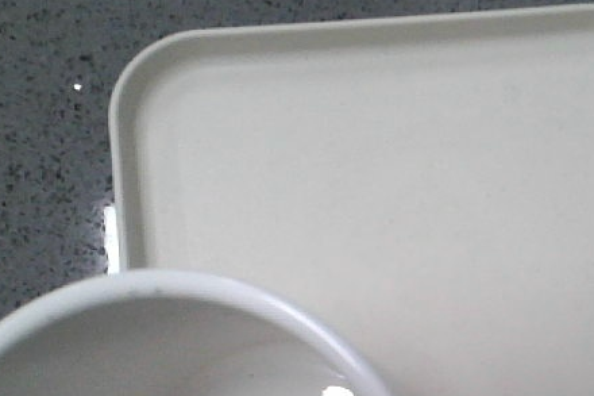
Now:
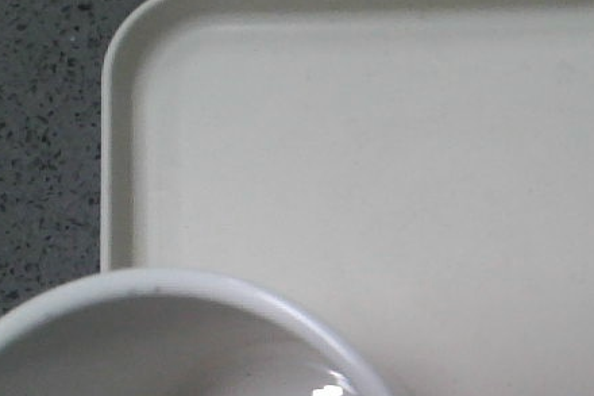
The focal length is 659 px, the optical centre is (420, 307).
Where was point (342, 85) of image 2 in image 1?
[319, 114]
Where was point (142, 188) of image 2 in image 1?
[150, 213]
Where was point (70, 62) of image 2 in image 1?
[77, 107]
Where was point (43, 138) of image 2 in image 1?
[58, 175]
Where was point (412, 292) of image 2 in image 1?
[393, 289]
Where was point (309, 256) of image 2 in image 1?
[302, 263]
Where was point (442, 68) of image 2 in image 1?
[405, 94]
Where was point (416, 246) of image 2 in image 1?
[394, 249]
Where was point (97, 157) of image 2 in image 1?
[108, 188]
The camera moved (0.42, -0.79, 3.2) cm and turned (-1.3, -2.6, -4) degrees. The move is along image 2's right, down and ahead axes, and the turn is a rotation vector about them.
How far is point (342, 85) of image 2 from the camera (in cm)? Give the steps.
In image 1: (319, 114)
Lens distortion: small
Corrected for the turn = (319, 114) rotated by (1.3, 2.6, 4) degrees = (363, 93)
Disparity in x = 363 − 342 = 21 px
Pixels from centre = 363 − 420 = -57 px
Depth = (focal length × move right − pixels from centre × move ahead) / disparity = (659 × 0.42 − (-57) × 3.2) / 21 = (276.78 − (-182.4)) / 21 = 459.18 / 21 = 21.9 cm
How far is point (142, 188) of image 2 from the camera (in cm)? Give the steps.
In image 1: (150, 213)
Lens distortion: small
Corrected for the turn = (150, 213) rotated by (1.3, 2.6, 4) degrees = (191, 182)
Disparity in x = 191 − 142 = 49 px
Pixels from centre = 191 − 420 = -229 px
Depth = (focal length × move right − pixels from centre × move ahead) / disparity = (659 × 0.42 − (-229) × 3.2) / 49 = (276.78 − (-732.8)) / 49 = 1009.58 / 49 = 20.6 cm
